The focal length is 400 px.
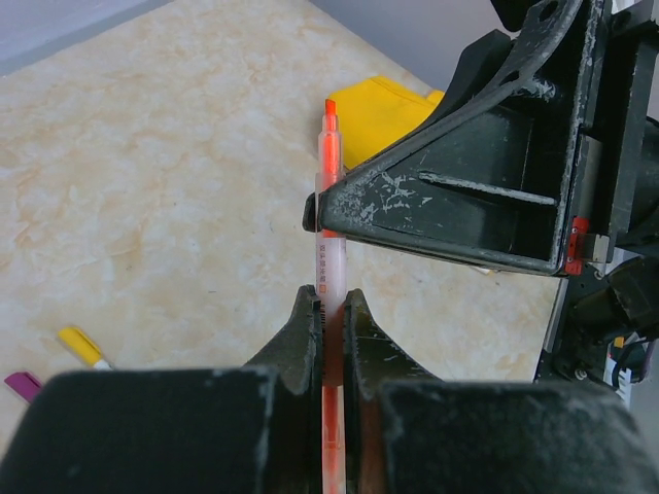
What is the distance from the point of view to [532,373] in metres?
0.49

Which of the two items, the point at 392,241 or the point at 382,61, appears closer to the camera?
the point at 392,241

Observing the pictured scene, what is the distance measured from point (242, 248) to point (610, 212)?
1.194 ft

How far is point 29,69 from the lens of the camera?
46.2cm

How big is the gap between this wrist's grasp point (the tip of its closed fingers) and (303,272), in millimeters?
305

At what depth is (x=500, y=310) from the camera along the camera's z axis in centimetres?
51.5

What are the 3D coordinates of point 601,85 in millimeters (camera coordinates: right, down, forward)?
(96, -58, 143)

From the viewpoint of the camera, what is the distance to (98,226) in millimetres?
402

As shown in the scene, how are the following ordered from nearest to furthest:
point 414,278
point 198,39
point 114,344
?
point 114,344, point 414,278, point 198,39

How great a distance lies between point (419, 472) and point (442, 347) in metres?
0.46

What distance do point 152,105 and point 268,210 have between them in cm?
19.8

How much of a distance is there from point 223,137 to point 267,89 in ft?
0.38

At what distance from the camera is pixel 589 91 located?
136mm

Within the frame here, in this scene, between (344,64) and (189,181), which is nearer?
(189,181)

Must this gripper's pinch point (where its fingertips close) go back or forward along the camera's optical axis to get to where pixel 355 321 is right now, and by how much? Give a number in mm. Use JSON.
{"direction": "back", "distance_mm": 40}

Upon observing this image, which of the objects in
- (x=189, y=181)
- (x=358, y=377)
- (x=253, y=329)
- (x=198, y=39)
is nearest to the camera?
(x=358, y=377)

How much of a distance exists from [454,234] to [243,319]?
12.26 inches

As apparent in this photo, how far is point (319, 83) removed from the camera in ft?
2.00

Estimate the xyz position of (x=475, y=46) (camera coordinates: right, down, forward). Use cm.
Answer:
(6.3, -9.0, 17.8)

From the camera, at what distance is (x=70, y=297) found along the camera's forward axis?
364 mm

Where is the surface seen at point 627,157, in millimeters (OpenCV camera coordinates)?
(100, -31, 136)

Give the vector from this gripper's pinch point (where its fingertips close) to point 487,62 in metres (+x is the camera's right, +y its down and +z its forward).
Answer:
(0.062, -0.095, 0.014)

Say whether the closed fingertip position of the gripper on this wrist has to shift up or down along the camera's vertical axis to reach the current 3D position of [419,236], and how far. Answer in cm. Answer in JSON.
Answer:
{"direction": "up", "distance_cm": 2.3}

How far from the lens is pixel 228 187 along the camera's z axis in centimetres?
47.2

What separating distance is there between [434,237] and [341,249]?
3.1 centimetres

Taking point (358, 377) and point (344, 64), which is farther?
point (344, 64)

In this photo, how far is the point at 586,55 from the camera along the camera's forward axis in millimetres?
134
